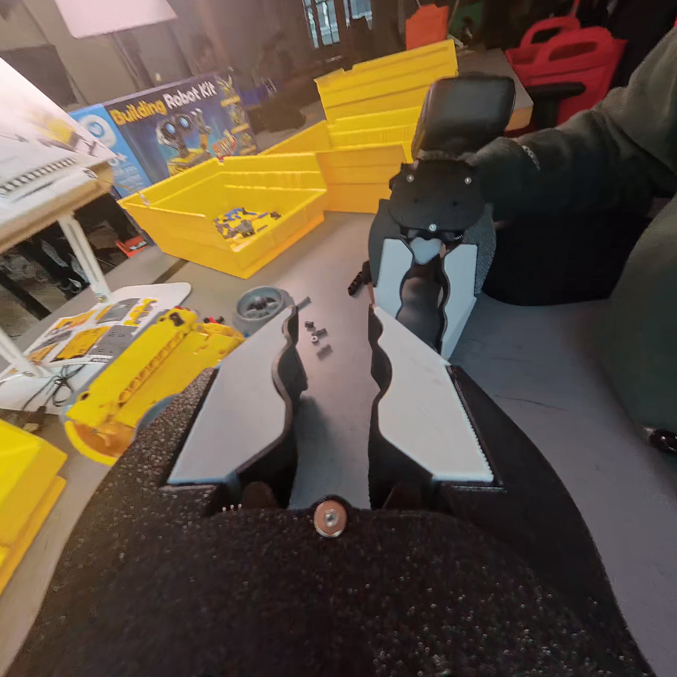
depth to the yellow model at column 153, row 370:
0.184 meters
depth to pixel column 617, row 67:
0.795 meters
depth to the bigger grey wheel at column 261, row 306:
0.173 meters
